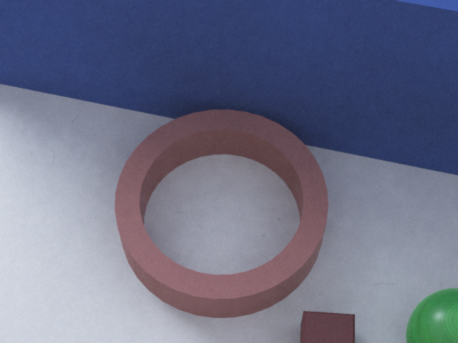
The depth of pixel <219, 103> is 17.5 inches.
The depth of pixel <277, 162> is 17.4 inches.
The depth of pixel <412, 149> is 17.4 inches.
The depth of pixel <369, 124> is 17.0 inches.
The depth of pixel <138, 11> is 15.6 inches.
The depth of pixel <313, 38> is 15.1 inches.
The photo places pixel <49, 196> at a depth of 17.6 inches.
